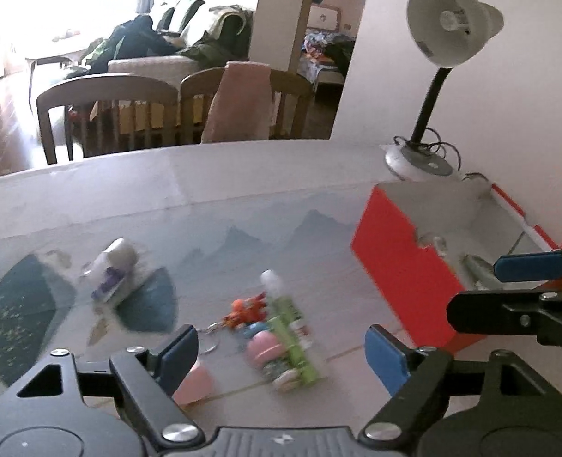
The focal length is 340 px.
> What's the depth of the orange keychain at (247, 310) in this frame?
approx. 36.0cm
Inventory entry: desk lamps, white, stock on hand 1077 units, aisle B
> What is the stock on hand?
The stock on hand is 1077 units.
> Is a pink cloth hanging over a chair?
Yes, a pink cloth hangs over a chair back.
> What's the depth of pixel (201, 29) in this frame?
approx. 183.0cm
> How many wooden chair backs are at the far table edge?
There are two wooden chair backs.
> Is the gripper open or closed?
It is open.
